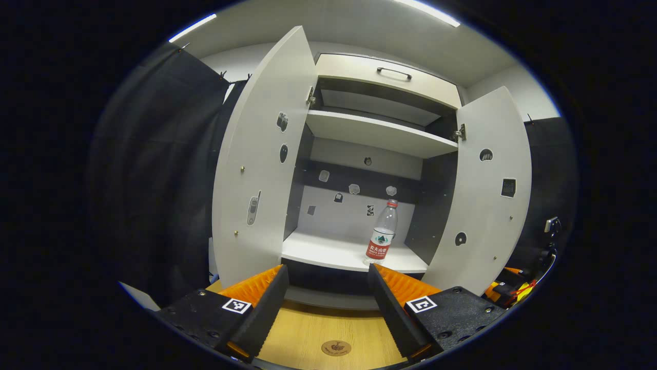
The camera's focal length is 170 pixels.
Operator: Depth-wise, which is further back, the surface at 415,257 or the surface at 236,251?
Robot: the surface at 415,257
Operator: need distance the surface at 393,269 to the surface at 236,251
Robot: 43 centimeters
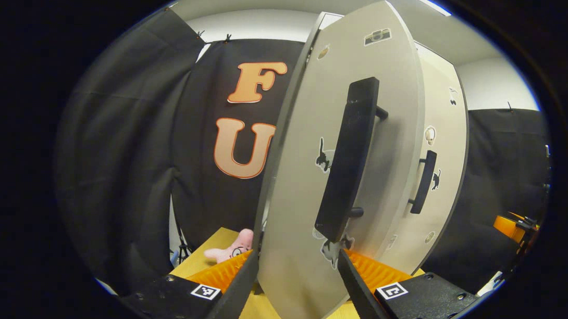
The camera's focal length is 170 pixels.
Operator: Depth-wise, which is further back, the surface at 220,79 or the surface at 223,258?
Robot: the surface at 220,79
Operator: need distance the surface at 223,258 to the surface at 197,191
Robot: 51 centimeters
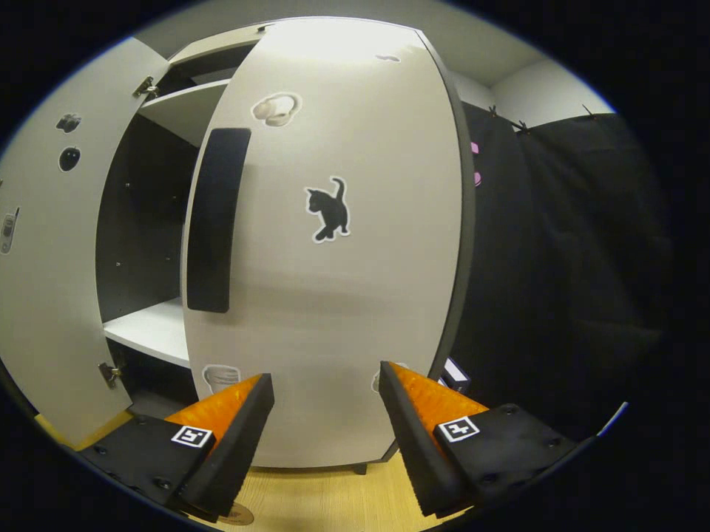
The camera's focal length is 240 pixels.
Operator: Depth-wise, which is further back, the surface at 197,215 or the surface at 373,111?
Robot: the surface at 373,111
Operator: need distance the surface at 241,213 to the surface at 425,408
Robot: 19 centimeters
